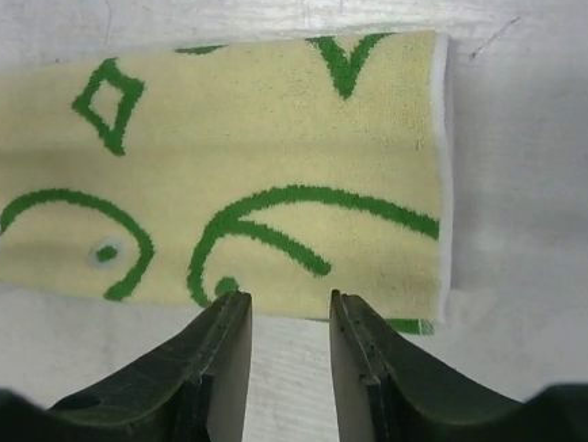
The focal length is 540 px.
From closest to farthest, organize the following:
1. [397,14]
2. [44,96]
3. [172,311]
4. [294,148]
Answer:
[397,14], [294,148], [44,96], [172,311]

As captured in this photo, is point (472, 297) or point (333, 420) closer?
point (472, 297)

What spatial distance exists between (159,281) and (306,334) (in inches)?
3.17

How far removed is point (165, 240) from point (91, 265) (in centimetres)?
5.1

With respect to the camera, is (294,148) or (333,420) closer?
(294,148)

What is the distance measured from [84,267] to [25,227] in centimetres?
4.3

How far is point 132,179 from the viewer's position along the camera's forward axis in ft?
0.86

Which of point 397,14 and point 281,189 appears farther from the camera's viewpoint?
point 281,189

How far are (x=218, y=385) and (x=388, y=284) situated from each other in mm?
149

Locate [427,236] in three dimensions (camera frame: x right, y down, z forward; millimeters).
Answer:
(55, 7, 222)

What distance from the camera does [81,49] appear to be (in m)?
0.27

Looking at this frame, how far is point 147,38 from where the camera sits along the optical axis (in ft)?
0.83

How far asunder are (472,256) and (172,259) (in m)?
0.14

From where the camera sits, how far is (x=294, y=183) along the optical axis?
0.780 feet

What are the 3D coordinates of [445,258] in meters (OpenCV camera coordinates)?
(0.063, 0.016, 0.222)

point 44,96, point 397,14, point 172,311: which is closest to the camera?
point 397,14

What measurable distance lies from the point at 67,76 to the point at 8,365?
202 mm

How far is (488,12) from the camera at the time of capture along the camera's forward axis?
20.3 cm

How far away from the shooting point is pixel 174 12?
0.24 metres

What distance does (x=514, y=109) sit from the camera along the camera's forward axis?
20.9cm

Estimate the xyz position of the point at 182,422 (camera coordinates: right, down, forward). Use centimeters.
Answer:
(-1.4, 2.5, 6.7)

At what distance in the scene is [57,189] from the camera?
280 mm

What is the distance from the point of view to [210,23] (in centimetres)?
24.0
